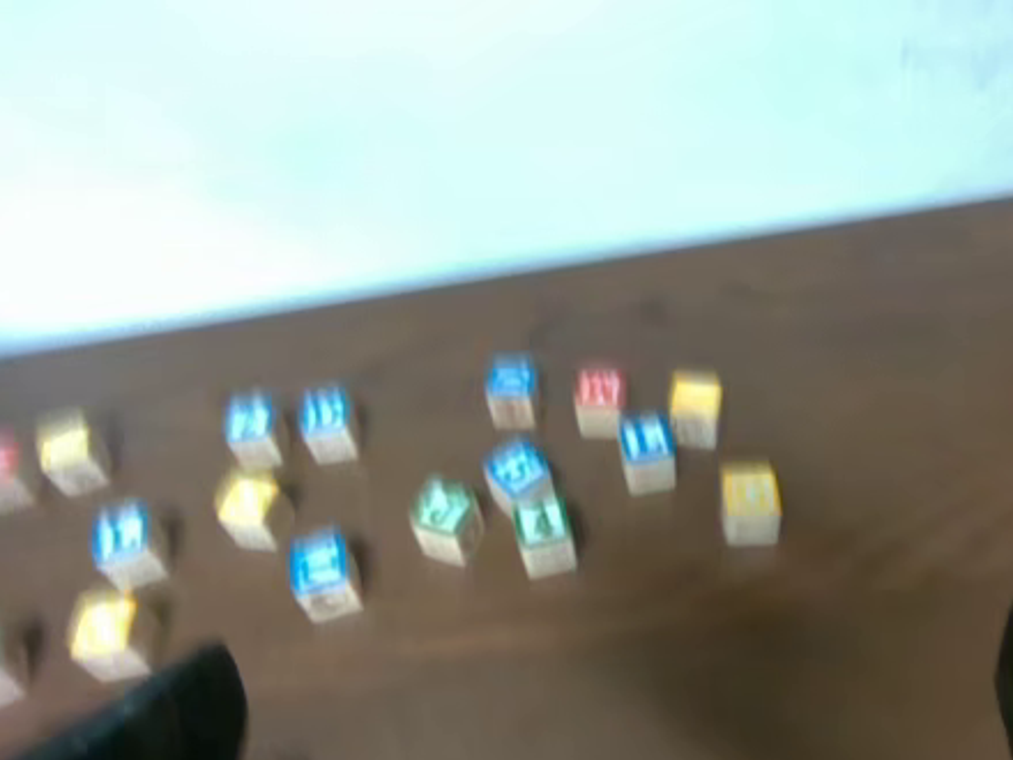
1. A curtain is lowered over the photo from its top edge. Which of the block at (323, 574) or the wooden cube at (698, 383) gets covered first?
the wooden cube
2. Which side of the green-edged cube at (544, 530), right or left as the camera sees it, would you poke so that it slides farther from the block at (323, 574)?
left
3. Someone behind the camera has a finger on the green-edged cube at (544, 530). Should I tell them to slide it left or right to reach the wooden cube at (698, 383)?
right
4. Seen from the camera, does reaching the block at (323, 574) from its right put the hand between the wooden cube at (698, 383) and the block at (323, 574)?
yes
